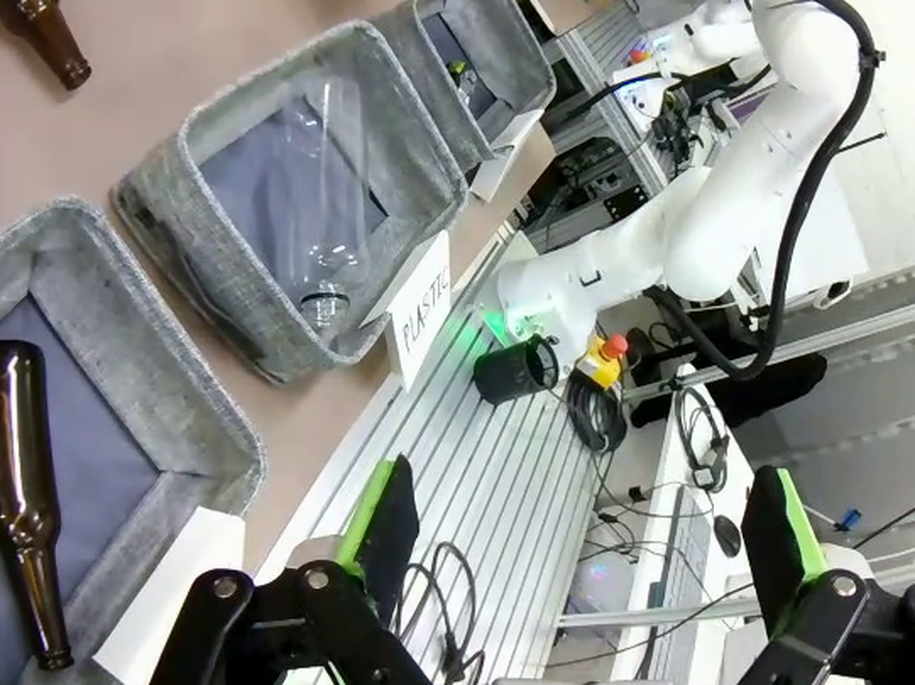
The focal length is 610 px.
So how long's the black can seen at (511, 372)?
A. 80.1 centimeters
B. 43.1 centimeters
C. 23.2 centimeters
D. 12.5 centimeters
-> D
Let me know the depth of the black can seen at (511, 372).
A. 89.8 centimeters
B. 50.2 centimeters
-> A
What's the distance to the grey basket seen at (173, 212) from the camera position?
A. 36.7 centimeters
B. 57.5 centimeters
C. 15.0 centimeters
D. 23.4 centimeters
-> A
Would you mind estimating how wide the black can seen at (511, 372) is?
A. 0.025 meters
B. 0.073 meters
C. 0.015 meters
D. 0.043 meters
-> B
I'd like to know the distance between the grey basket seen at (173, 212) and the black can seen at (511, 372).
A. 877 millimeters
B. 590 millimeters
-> B
